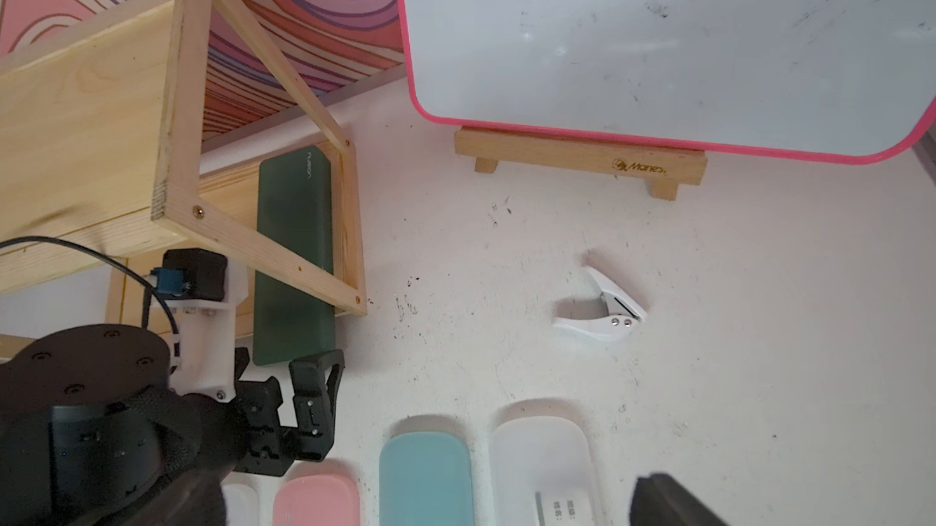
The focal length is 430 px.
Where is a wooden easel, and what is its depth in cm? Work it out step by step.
Location: (668, 168)
Edge pixels: (456, 151), (702, 177)
Apparent span = √((702 − 456)² + (177 − 151)²) = 247 px
True span ≈ 19.3 cm
Distance = focal length × true span / apparent span = 430 × 19.3 / 247 = 33.6 cm
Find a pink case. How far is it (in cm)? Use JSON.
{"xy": [316, 506], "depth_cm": 35.9}
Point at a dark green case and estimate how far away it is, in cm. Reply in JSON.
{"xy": [295, 318], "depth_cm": 37.8}
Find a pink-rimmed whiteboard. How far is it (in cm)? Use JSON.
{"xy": [774, 16], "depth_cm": 25.7}
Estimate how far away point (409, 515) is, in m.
0.338
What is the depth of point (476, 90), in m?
0.358
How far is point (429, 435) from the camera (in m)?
0.353
